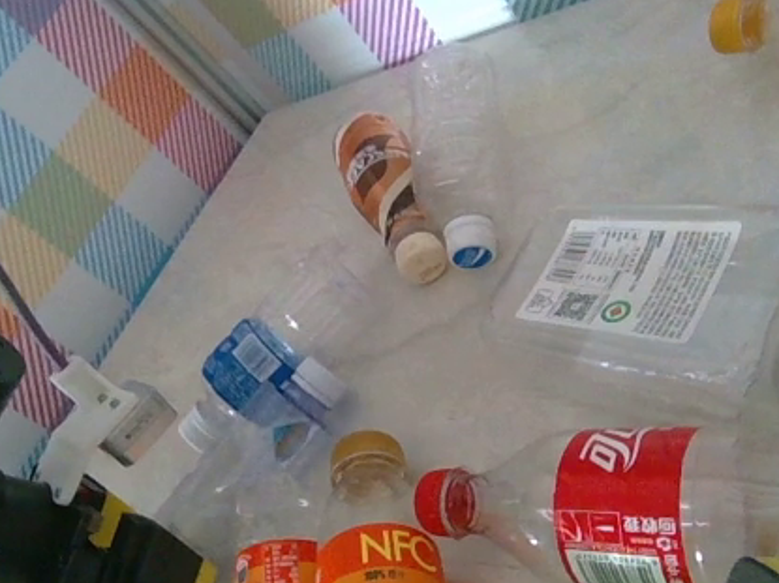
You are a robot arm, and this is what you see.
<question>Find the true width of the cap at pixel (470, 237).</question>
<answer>approximately 32 mm</answer>
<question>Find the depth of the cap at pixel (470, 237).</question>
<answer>approximately 450 mm</answer>
